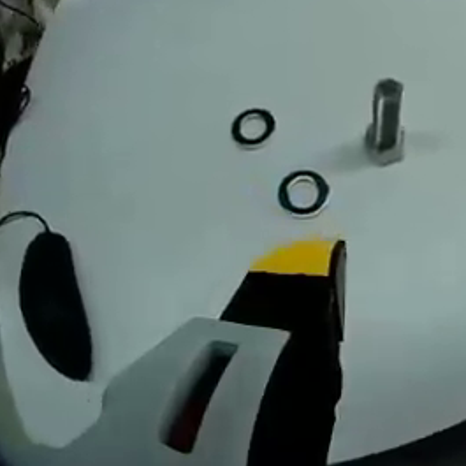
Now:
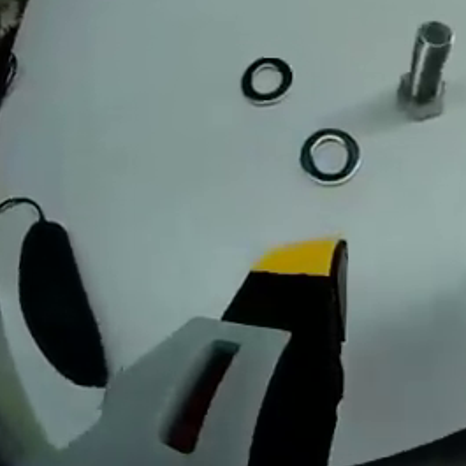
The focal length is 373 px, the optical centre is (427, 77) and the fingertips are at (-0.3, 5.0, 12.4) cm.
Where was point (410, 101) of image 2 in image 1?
[374, 148]
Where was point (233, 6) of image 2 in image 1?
[225, 61]
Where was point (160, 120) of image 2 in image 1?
[158, 158]
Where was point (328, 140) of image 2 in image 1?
[302, 180]
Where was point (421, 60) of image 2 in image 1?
[379, 113]
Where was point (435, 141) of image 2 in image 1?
[399, 183]
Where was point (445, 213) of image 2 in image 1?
[406, 245]
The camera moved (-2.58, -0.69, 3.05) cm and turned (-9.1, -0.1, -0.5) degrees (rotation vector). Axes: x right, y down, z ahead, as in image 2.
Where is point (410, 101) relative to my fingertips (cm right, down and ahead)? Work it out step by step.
Match in image 1: (374, 148)
Lens distortion: small
With the camera's turn undone = (374, 148) rotated by (9.1, 0.1, 0.5) degrees = (375, 87)
Shift in x = 375 - 410 = -35 px
Pixels from centre = 375 - 427 = -52 px
Depth = (focal length × move right - pixels from centre × move ahead) / shift = (373 × (-2.58) - (-52) × 3.05) / (-35) = (-962.34 - (-158.6)) / (-35) = -803.74 / (-35) = 23.0 cm
Right of the camera = (x - centre x) × depth / focal length = (410 - 427) × 23.0 / 373 = -1.0 cm
Down from the camera = (y - centre y) × depth / focal length = (101 - 77) × 23.0 / 373 = 1.5 cm
Offset = (right, down, depth) - fingertips = (-1.0, 1.5, 23.0) - (-0.3, 5.0, 12.4) = (-0.7, -3.5, 10.6) cm
Would closing now pinch that exact spot? no
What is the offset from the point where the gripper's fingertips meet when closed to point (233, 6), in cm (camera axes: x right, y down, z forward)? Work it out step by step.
Match in image 1: (225, 61)
Lens distortion: too large to triangulate
Estimated depth ≈ 26.7 cm
Right of the camera ≈ -15.7 cm
Down from the camera ≈ -5.7 cm
Offset = (right, down, depth) - fingertips = (-15.7, -5.7, 26.7) - (-0.3, 5.0, 12.4) = (-15.4, -10.7, 14.3) cm
Would closing now pinch that exact spot? no
